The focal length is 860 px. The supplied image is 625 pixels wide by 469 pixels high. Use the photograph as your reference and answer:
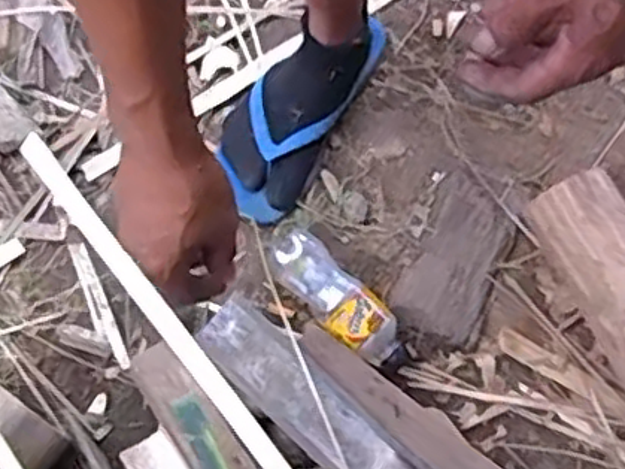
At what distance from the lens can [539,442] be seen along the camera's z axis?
888mm

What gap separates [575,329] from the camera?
92.9 centimetres

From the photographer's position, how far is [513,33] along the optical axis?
47.8cm

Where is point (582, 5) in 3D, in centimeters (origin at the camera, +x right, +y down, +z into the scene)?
(13.2, -11.2, 44.8)

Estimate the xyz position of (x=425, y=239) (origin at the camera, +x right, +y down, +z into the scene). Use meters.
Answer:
(0.116, 0.007, 0.919)

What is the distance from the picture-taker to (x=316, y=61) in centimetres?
90.8

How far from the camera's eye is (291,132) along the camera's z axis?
0.901 metres

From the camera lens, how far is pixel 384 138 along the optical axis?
0.968m

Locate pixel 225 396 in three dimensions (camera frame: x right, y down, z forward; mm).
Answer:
(-83, 153, 801)

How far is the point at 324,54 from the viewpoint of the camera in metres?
0.911

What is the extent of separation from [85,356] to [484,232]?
1.422 ft

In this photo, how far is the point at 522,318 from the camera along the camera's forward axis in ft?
3.047

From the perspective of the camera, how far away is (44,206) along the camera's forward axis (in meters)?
0.893
